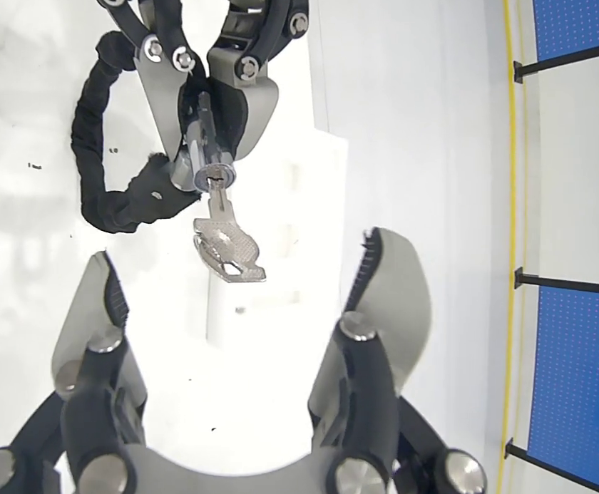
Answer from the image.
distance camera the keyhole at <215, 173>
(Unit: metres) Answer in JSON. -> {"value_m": 0.15}
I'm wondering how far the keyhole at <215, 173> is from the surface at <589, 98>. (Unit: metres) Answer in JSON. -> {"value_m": 3.11}
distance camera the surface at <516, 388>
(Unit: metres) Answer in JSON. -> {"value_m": 2.95}
